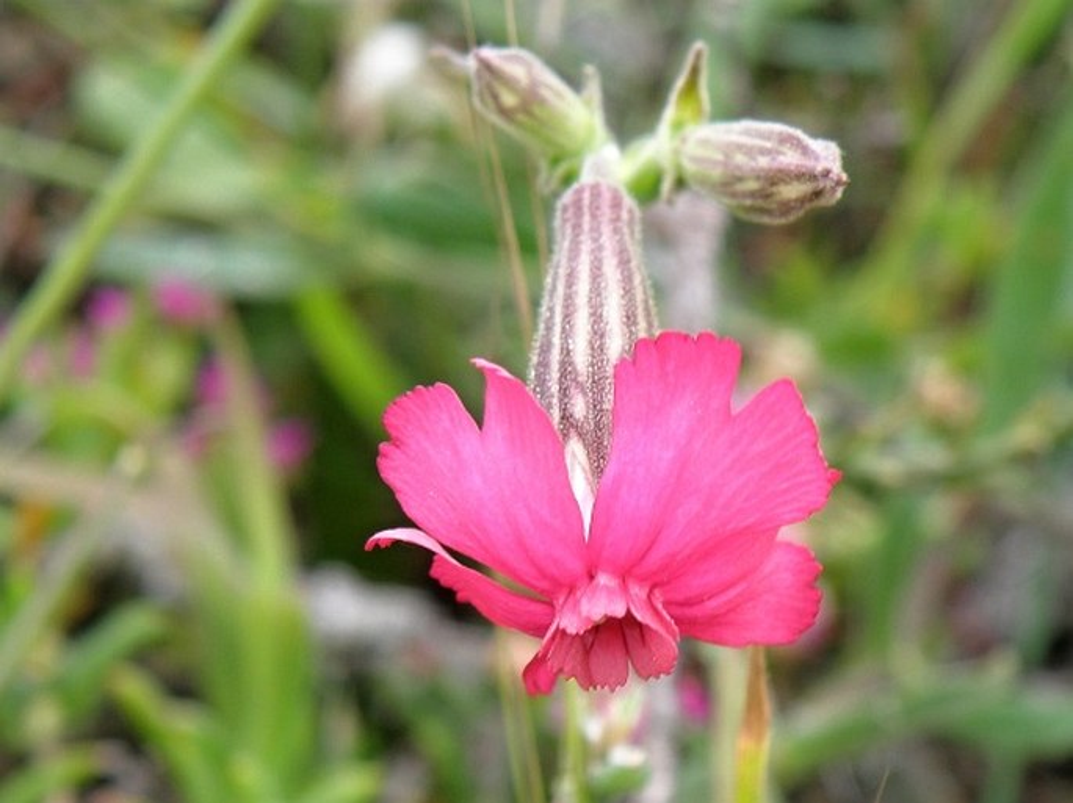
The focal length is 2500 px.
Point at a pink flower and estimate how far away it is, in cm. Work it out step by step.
Position in the image: (635, 522)
Opposite edges: (400, 503), (818, 507)
Span in pixels = √((818 − 400)² + (507 − 503)²) = 418 px
Real span ≈ 1.9 cm
Depth = focal length × real span ÷ span in pixels = 2500 × 1.9 ÷ 418 = 11.4 cm
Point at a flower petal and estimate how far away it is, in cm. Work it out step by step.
Position in the image: (699, 468)
Opposite edges: (671, 600), (727, 340)
Span in pixels = √((727 − 671)² + (600 − 340)²) = 266 px
Real span ≈ 1.2 cm
Depth = focal length × real span ÷ span in pixels = 2500 × 1.2 ÷ 266 = 11.3 cm
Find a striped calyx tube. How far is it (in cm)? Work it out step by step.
Position in the image: (589, 318)
Opposite edges: (577, 493), (602, 180)
Span in pixels = √((602 − 577)² + (493 − 180)²) = 314 px
Real span ≈ 1.7 cm
Depth = focal length × real span ÷ span in pixels = 2500 × 1.7 ÷ 314 = 13.5 cm
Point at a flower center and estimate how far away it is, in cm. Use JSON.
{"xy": [610, 634], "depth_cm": 12.0}
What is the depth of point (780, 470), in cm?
11.1
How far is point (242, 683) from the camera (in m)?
0.191
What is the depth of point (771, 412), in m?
0.111
